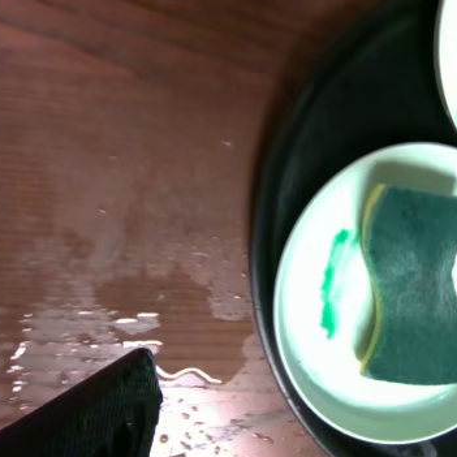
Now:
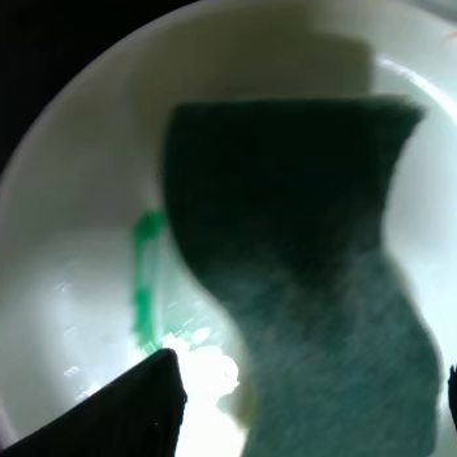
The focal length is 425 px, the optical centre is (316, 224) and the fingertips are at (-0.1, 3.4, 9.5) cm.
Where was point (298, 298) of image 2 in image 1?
[420, 280]
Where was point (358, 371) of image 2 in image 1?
[438, 323]
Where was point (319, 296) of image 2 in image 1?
[430, 280]
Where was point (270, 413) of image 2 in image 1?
[390, 339]
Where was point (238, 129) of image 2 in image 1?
[409, 201]
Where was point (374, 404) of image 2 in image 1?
[440, 343]
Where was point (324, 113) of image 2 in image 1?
[444, 202]
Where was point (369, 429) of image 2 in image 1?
[436, 356]
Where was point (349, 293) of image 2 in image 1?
[440, 284]
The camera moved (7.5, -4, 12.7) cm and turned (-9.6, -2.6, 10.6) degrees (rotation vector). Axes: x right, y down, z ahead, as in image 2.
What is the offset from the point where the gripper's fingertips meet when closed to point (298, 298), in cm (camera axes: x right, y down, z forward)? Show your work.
In image 1: (420, 280)
Lens distortion: small
With the camera's turn undone = (420, 280) rotated by (9.6, 2.6, -10.6) degrees = (442, 187)
Shift in x = 442 − 298 = 144 px
Pixels from centre = 442 − 316 = 126 px
Depth = (focal length × move right − pixels from centre × move ahead) / shift = (425 × 7.5 − 126 × 12.7) / 144 = (3187.5 − 1600.2) / 144 = 1587.3 / 144 = 11.0 cm
Right of the camera = (x − centre x) × depth / focal length = (298 − 316) × 11.0 / 425 = -0.5 cm
Down from the camera = (y − centre y) × depth / focal length = (298 − 224) × 11.0 / 425 = 1.9 cm
Offset = (right, down, depth) − fingertips = (-0.5, 1.9, 11.0) − (-0.1, 3.4, 9.5) = (-0.4, -1.5, 1.5) cm
If I closed now, would that point be between the fingertips? no
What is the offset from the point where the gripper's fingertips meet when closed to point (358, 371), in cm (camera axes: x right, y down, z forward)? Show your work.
In image 1: (438, 323)
Lens distortion: small
With the camera's turn undone = (438, 323) rotated by (9.6, 2.6, -10.6) degrees = (466, 226)
Shift in y = 226 − 371 = -145 px
Pixels from centre = 226 − 224 = 2 px
Depth = (focal length × move down − pixels from centre × move ahead) / shift = (425 × (-4) − 2 × 12.7) / (-145) = (-1700 − 25.4) / (-145) = -1725.4 / (-145) = 11.9 cm
Right of the camera = (x − centre x) × depth / focal length = (358 − 316) × 11.9 / 425 = 1.2 cm
Down from the camera = (y − centre y) × depth / focal length = (371 − 224) × 11.9 / 425 = 4.1 cm
Offset = (right, down, depth) − fingertips = (1.2, 4.1, 11.9) − (-0.1, 3.4, 9.5) = (1.3, 0.7, 2.4) cm
If I closed now, would that point be between the fingertips? no
